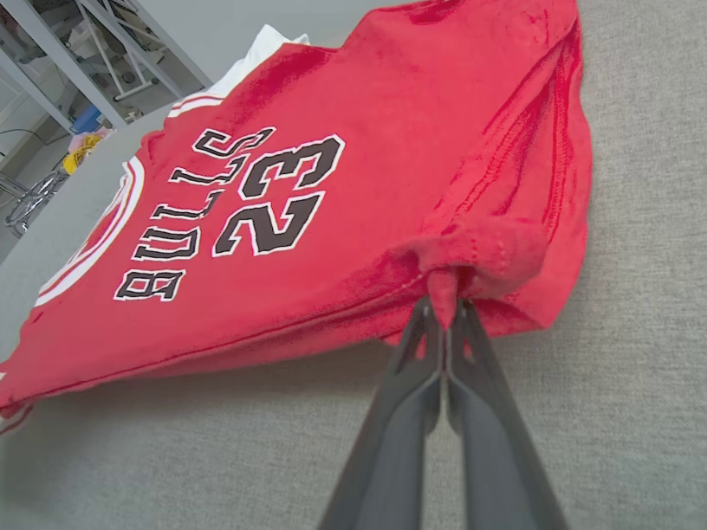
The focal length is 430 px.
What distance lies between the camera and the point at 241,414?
0.710ft

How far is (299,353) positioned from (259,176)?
16.4 cm

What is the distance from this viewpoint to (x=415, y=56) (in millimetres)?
279

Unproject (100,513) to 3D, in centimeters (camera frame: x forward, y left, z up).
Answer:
(25.0, 13.6, -13.6)

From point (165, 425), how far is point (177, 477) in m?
0.031

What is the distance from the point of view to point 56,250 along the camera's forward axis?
48.4 cm

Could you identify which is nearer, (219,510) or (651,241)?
(651,241)

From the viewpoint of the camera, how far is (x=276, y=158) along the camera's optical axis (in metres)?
0.309

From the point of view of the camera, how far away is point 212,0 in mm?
725

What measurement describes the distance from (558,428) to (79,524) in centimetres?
27.1

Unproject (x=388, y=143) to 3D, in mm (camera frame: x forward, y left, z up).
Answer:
(246, -21, 71)

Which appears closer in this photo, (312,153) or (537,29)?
(537,29)

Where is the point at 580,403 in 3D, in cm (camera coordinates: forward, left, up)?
(13.2, -7.6, -4.7)

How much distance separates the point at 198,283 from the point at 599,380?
0.734 feet

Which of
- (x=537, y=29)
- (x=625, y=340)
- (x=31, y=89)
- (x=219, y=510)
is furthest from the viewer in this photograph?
(x=31, y=89)

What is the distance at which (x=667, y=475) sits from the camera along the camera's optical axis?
110 mm

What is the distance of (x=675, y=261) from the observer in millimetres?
133

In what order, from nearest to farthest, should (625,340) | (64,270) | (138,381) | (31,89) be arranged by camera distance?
1. (625,340)
2. (138,381)
3. (64,270)
4. (31,89)

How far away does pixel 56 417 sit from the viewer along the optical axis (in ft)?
1.043

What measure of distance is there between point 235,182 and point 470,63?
181 mm

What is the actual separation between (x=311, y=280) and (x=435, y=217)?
2.80 inches

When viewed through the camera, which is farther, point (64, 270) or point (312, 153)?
point (64, 270)

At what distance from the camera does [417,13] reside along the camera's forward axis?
305 millimetres
